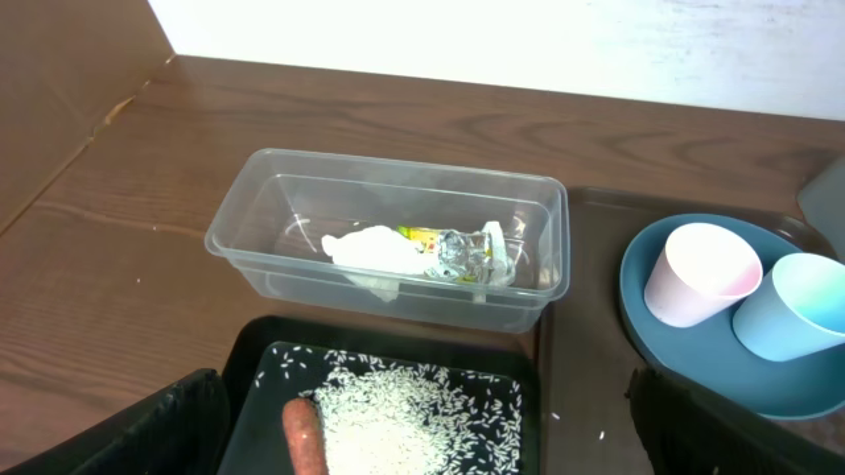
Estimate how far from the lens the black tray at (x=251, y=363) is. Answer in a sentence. In camera coordinates, the black tray at (x=251, y=363) has a depth of 39.8 centimeters.
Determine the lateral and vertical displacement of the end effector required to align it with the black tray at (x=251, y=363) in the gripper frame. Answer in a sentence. In the end effector's frame, pointing the fingers straight at the black tray at (x=251, y=363) calls for a shift of 16.2 centimeters left and 20.8 centimeters down.
